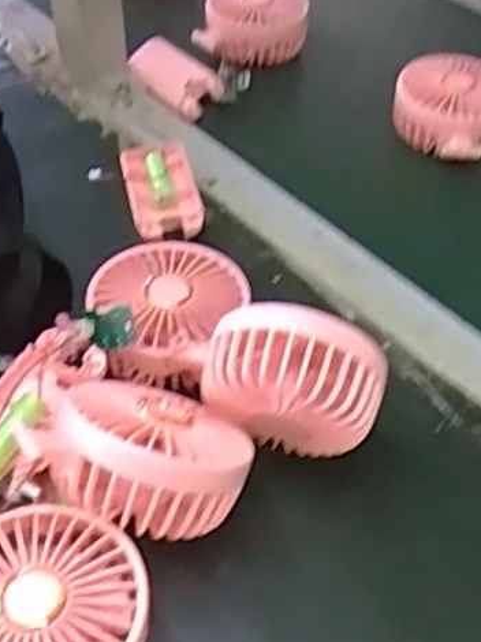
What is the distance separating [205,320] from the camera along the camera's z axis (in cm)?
43.5

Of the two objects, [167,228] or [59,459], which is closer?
[59,459]

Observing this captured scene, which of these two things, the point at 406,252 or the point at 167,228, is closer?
the point at 167,228

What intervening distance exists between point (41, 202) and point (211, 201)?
4.39 inches

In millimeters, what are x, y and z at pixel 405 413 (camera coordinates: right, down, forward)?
(90, 50, 435)

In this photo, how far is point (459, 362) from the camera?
1.489 feet

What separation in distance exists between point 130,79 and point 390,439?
0.36 metres

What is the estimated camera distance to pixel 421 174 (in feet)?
1.99

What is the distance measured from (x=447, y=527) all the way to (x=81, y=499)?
0.575 feet

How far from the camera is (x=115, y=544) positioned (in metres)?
0.33

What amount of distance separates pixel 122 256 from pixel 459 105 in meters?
0.27

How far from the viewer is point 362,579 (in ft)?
1.21

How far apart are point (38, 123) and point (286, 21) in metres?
0.21

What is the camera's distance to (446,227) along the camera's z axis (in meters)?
0.59

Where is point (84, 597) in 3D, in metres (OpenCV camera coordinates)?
(-0.062, 0.110, 0.318)

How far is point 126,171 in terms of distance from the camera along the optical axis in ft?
1.79

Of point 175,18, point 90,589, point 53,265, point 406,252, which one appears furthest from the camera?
point 175,18

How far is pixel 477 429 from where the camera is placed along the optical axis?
43.3 centimetres

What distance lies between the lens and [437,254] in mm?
591

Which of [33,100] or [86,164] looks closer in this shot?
[86,164]

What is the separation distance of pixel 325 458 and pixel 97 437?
5.21 inches

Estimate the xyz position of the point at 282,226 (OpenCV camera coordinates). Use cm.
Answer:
(2.8, -6.2, 53.2)

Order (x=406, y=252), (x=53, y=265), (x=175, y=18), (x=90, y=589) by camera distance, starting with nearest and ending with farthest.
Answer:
(x=90, y=589), (x=53, y=265), (x=406, y=252), (x=175, y=18)
